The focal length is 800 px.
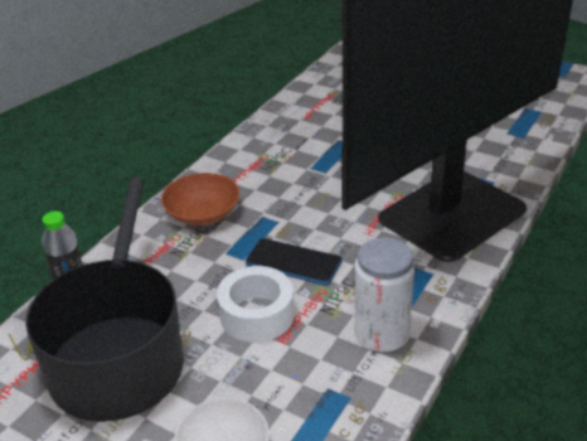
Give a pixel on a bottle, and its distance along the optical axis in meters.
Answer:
[59,245], 1.198 meters

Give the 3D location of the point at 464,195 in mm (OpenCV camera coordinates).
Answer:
(299, -43, 1410)

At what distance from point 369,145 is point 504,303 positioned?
1477mm

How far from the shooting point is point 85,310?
3.843 feet

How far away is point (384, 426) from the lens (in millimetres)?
1036

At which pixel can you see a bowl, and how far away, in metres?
(222, 436), 1.026 metres

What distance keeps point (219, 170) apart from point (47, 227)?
0.41 m

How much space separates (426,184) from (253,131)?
387mm

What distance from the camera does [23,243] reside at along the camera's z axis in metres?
2.76

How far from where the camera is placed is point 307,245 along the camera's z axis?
52.44 inches

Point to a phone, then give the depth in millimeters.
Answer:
(295, 261), 1287 millimeters

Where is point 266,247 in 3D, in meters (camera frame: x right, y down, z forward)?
(-0.045, 0.045, 1.317)

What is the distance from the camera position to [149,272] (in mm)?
1132

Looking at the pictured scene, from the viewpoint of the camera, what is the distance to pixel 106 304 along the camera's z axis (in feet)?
3.88

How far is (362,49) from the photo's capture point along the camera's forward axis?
1.02 m

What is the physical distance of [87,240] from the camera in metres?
2.77

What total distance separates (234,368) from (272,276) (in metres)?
0.15

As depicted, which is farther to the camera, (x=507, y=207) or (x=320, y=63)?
(x=320, y=63)
